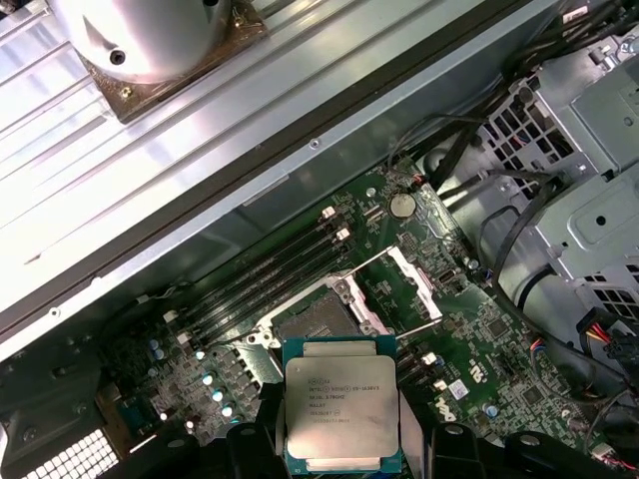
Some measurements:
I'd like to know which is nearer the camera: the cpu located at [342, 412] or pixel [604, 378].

The cpu located at [342, 412].

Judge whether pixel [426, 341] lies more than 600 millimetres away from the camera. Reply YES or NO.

NO.

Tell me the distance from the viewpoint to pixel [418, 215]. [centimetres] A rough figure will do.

~32 centimetres.

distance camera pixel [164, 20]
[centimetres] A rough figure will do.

~30 centimetres.

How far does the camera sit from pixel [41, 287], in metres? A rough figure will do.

~0.17 metres.

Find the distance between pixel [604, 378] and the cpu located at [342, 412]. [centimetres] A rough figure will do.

~26 centimetres.

